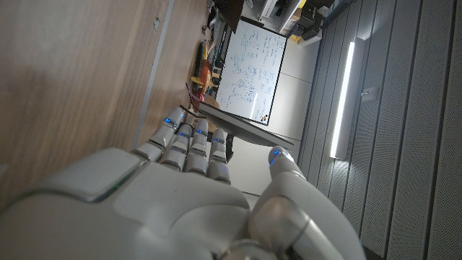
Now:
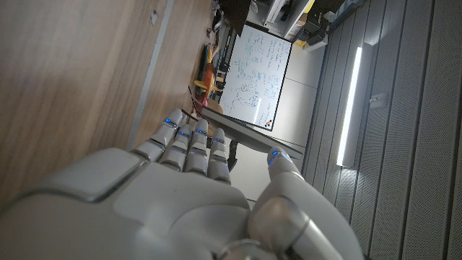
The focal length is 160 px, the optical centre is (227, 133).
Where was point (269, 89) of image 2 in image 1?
[265, 85]
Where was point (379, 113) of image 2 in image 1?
[370, 106]
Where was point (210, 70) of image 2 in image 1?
[206, 66]
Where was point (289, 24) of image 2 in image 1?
[283, 19]
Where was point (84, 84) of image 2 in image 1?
[106, 83]
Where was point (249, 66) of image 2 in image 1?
[245, 62]
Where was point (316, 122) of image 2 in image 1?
[311, 116]
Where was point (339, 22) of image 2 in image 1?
[333, 16]
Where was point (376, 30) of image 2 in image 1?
[368, 25]
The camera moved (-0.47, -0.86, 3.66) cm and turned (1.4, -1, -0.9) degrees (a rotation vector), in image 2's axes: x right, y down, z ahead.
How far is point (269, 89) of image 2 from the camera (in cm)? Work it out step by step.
Match in image 1: (265, 85)
Lens distortion: small
With the camera's turn undone = (265, 85) rotated by (-1.4, 1, 0.9) degrees = (268, 90)
Shift in x = 268 - 269 = -1 px, too small to triangulate
Depth ~ 208.0 cm
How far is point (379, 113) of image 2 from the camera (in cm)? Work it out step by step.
Match in image 1: (370, 106)
Lens distortion: small
With the camera's turn undone = (370, 106) rotated by (-1.4, 1, 0.9) degrees = (375, 112)
Shift in x = 375 - 379 = -4 px, too small to triangulate
Depth ~ 147.4 cm
